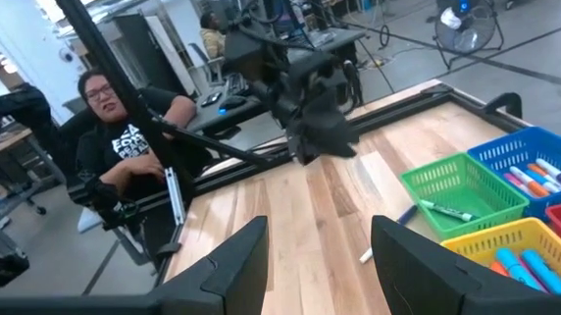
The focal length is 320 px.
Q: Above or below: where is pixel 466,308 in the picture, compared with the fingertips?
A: In the picture, pixel 466,308 is below the fingertips.
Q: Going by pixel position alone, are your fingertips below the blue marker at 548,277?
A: No.
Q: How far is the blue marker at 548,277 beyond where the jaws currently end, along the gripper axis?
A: Still 17.3 centimetres.
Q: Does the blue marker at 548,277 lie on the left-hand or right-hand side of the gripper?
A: From what I can see, right.
